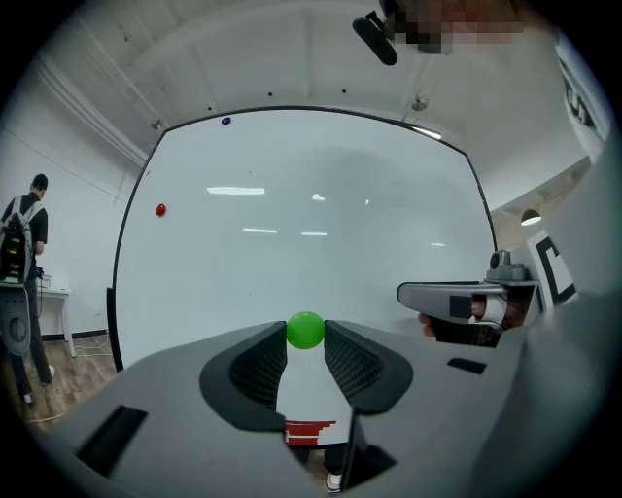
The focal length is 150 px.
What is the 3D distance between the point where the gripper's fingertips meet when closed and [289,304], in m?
0.142

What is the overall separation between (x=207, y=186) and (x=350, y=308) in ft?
1.261

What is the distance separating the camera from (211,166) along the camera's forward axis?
279 mm

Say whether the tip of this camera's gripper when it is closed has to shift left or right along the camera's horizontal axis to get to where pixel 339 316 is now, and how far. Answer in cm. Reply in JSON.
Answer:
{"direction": "right", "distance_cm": 4.3}

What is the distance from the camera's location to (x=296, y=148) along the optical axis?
0.296m

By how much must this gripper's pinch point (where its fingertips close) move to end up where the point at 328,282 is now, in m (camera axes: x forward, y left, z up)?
(0.138, -0.024, -0.005)

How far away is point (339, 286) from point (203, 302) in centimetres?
25.3

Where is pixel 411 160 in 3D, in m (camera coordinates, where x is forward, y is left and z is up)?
(0.312, -0.271, 0.239)

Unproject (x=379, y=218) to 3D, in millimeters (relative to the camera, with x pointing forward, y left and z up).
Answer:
(274, -138, 61)

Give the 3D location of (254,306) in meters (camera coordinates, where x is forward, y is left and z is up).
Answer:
(0.234, 0.097, -0.100)

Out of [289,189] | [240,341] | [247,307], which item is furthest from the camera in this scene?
[289,189]

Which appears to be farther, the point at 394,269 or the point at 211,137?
the point at 211,137

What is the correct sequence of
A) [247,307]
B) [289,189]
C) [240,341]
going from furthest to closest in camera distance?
[289,189] → [247,307] → [240,341]

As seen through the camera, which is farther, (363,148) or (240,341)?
(363,148)

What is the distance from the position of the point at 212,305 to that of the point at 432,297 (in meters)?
0.323

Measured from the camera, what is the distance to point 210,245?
24.8cm

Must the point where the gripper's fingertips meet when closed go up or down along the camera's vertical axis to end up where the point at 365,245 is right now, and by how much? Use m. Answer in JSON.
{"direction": "up", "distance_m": 0.060}

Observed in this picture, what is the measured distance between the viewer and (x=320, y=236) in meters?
0.262

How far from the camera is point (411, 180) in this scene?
0.977ft

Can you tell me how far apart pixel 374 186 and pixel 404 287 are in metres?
0.235

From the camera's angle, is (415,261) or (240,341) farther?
(415,261)

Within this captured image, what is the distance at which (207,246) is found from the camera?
0.812 ft

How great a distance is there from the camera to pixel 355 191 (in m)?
0.282

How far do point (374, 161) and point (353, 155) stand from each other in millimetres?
53

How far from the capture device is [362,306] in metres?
0.243

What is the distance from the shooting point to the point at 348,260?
257mm

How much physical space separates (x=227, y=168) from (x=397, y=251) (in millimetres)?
402
